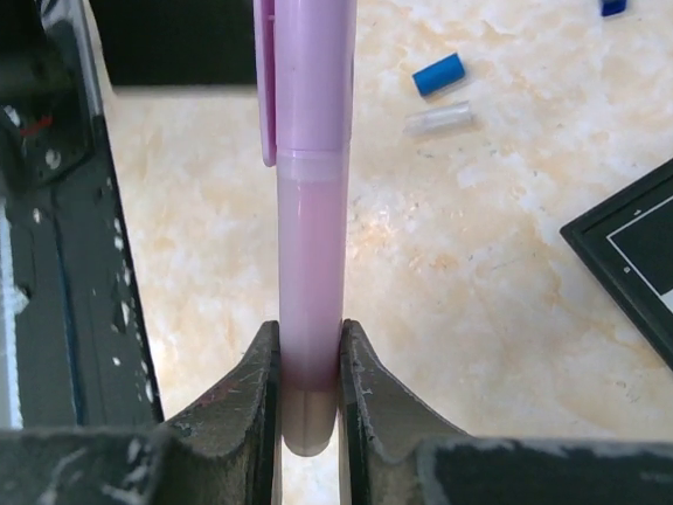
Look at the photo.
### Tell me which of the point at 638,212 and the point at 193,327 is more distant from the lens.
Probably the point at 193,327.

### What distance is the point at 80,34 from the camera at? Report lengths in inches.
I'd estimate 20.1 inches.

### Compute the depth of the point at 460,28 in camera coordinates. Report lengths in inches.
I'd estimate 13.5 inches.

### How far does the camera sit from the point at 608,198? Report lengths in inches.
I'd say 9.9 inches.

